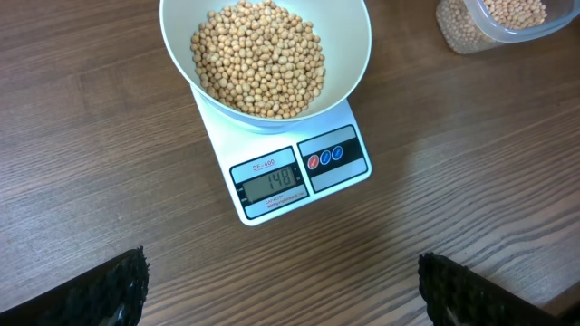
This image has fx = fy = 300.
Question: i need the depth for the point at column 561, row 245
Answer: 37.5 cm

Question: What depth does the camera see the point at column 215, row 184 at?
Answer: 30.0 cm

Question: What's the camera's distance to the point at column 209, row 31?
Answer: 27.2 cm

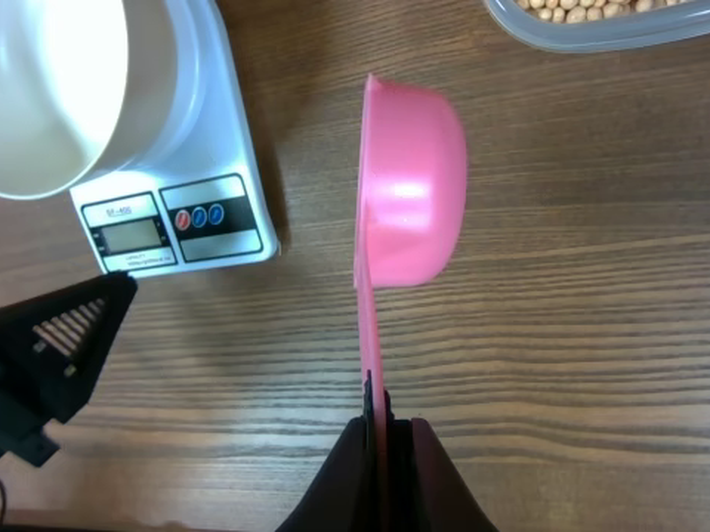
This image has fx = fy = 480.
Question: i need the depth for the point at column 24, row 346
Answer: 26.5 cm

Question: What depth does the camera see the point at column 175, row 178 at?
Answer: 33.4 cm

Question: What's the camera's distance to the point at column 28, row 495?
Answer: 51.4 cm

